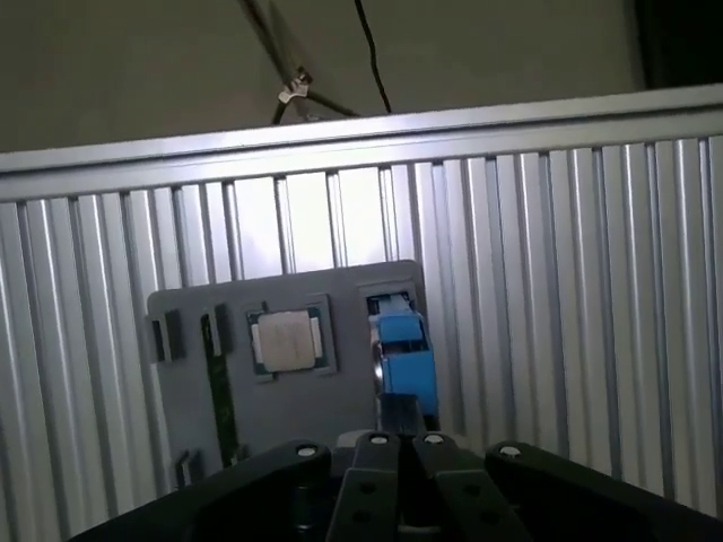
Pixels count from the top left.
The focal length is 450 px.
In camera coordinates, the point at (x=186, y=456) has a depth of 13.0 in.
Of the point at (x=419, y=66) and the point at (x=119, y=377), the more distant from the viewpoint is the point at (x=419, y=66).
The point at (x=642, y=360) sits 13.3 in from the camera.
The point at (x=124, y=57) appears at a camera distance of 42.6 in.
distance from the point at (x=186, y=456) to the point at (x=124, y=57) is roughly 43.5 in
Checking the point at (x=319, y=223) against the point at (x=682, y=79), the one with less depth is the point at (x=319, y=223).
